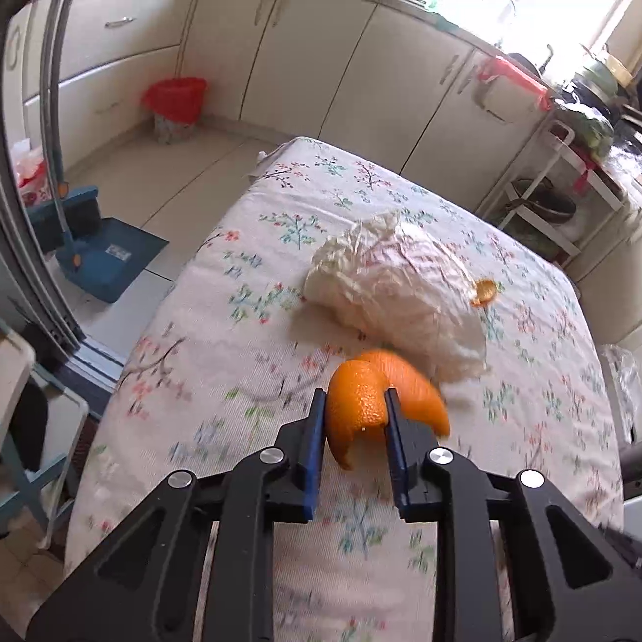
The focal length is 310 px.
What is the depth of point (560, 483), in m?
0.203
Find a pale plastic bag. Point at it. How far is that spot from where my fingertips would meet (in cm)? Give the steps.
Where the fingertips would meet: at (351, 401), depth ~ 13.1 cm
Pale plastic bag: at (387, 279), depth ~ 20.4 cm
Ahead = object depth - fingertip depth = 20.4 - 13.1 = 7.3 cm
Right of the fingertips ~ 2.5 cm
Down from the fingertips ~ -6.3 cm
Total distance = sqrt(ahead**2 + right**2 + down**2) = sqrt(7.3**2 + 2.5**2 + (-6.3)**2) = 10.0 cm
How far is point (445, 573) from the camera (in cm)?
4.0
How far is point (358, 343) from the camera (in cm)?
21.1
